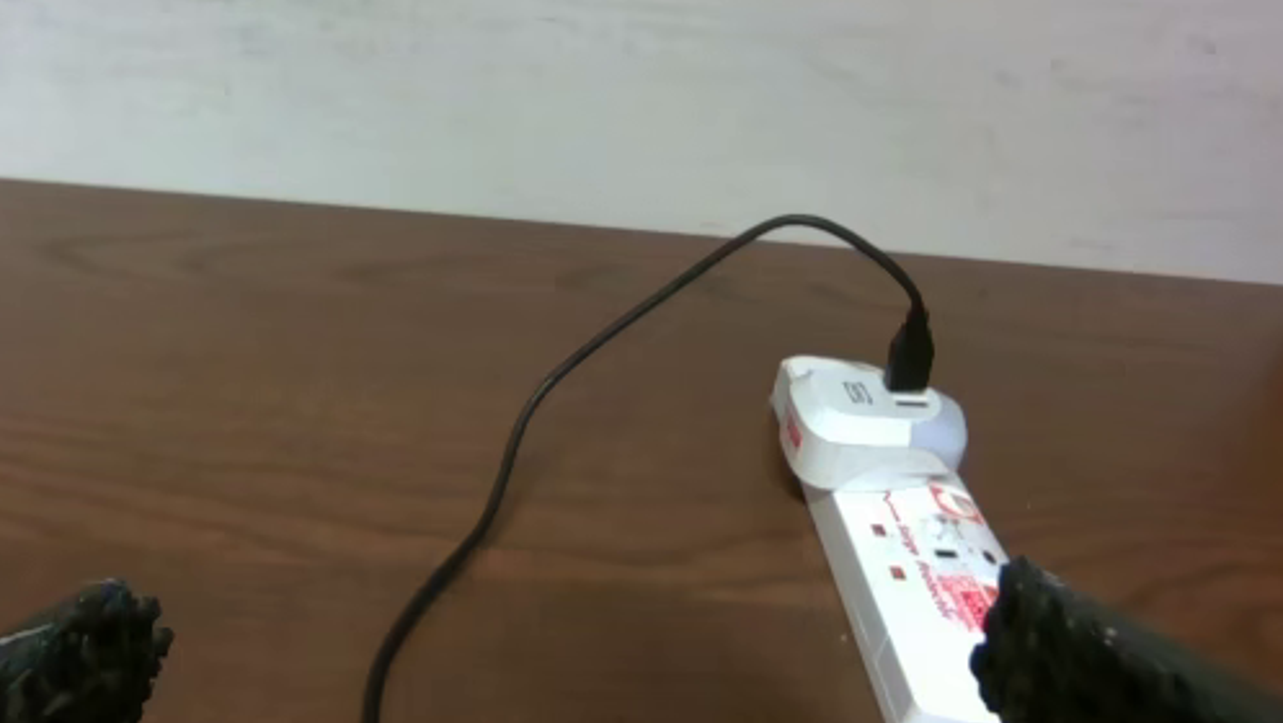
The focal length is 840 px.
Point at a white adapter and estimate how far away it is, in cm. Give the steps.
Position in the image: (873, 442)
Opposite edges: (835, 580), (984, 524)
Size in the image = √((984 − 835)² + (580 − 524)²) = 159 px
True size ≈ 6.3 cm
Depth = focal length × true size ÷ size in the image = 840 × 6.3 ÷ 159 = 33.3 cm
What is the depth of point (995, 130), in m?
0.574
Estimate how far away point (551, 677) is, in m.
0.283
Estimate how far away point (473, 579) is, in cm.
31.8
